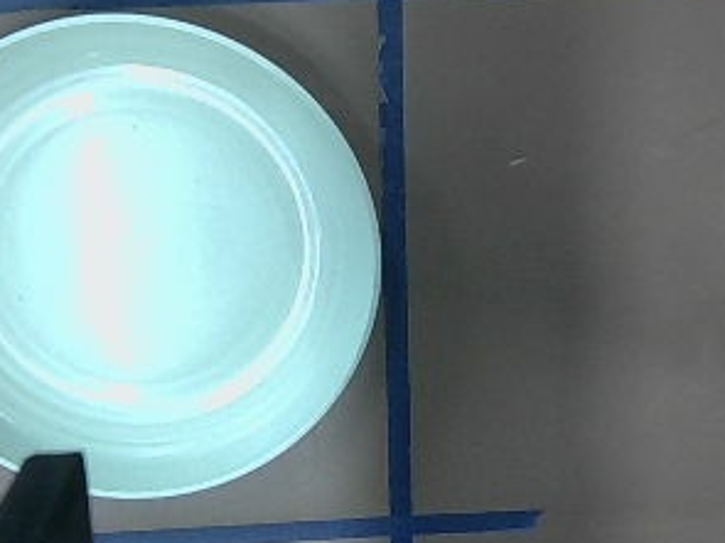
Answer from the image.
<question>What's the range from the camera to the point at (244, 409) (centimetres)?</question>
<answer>Close to 48.4 cm.</answer>
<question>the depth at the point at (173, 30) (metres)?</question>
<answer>Roughly 0.426 m.</answer>
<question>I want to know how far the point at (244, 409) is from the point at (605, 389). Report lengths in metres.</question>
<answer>Best guess: 0.156 m.</answer>
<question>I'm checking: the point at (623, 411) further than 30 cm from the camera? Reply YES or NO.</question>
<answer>YES</answer>
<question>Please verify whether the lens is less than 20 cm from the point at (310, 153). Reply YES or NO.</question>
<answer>NO</answer>
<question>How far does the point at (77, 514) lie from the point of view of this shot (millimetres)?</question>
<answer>Somewhere near 140 mm.</answer>
